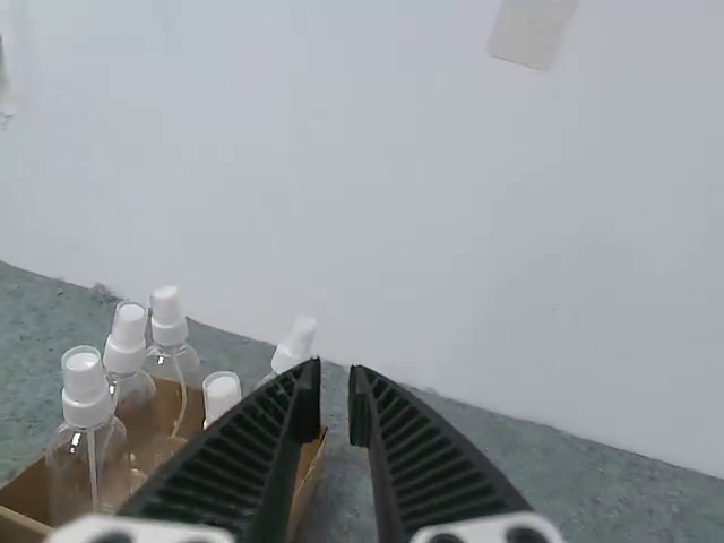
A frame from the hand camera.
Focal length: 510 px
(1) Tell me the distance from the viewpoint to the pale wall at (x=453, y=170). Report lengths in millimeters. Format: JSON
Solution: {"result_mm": 514}
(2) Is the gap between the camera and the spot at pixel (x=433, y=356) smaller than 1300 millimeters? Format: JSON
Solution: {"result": true}
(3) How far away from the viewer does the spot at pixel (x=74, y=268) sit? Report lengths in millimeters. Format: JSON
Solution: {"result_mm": 634}
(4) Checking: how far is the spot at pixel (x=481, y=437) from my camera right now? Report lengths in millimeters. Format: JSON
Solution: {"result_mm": 555}
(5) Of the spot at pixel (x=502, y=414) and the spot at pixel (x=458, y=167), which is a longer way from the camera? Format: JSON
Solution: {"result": "spot at pixel (x=502, y=414)"}
